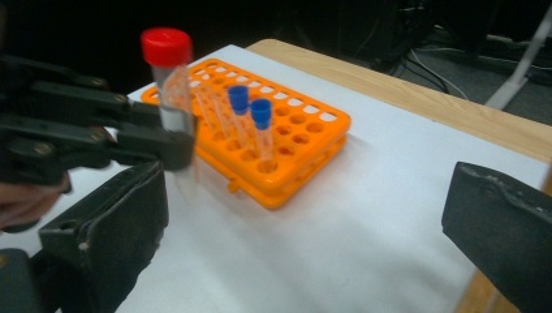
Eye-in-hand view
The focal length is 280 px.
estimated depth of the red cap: 5.0 inches
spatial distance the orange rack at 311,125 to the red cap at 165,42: 7.2 inches
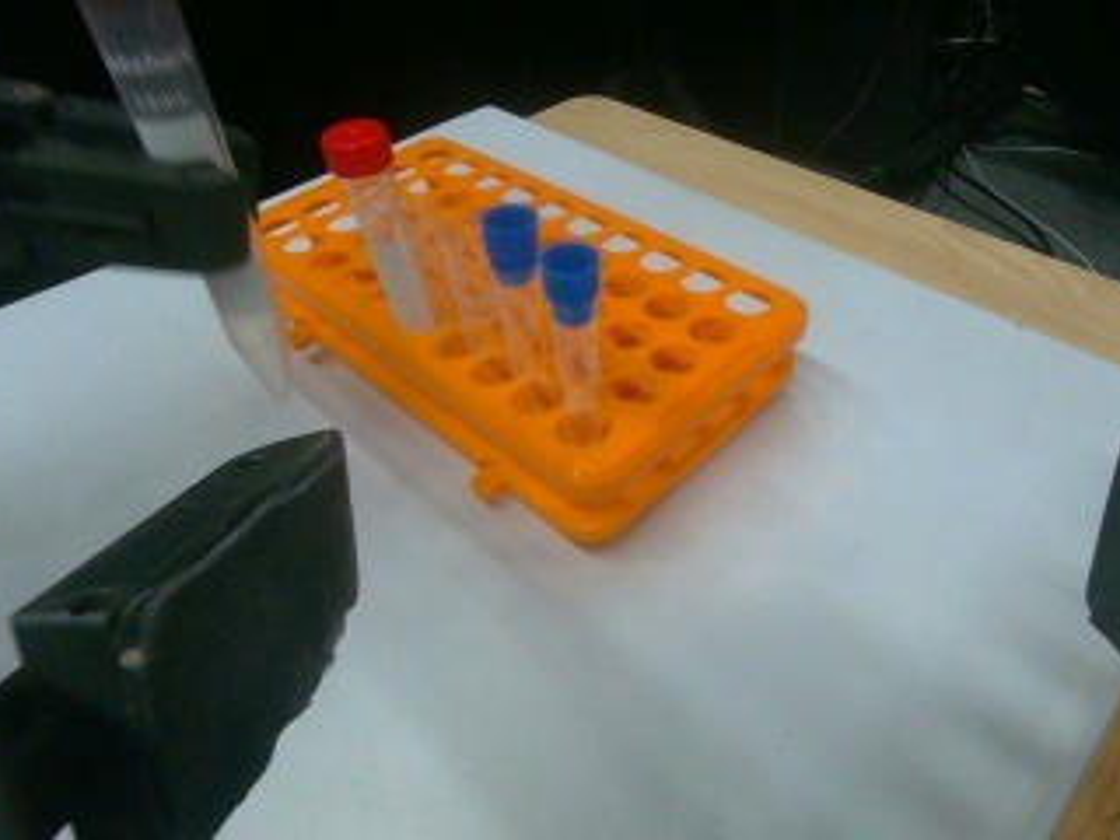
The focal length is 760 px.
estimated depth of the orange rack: 11.3 inches
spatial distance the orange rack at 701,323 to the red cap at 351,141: 5.3 inches
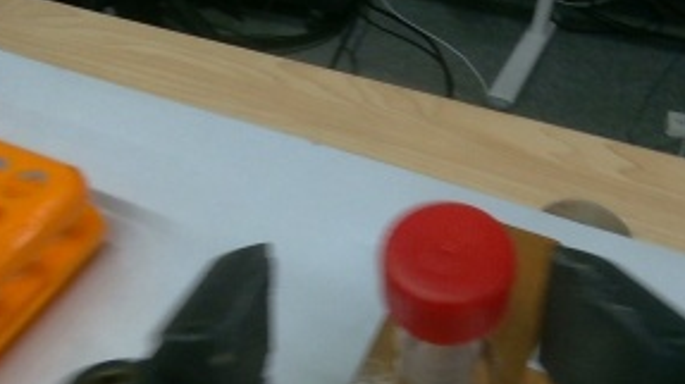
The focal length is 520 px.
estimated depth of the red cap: 3.2 inches
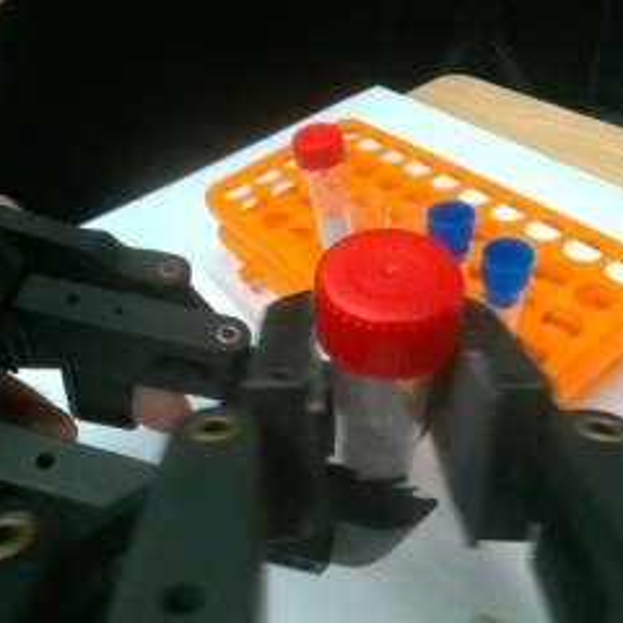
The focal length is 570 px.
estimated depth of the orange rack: 9.7 inches
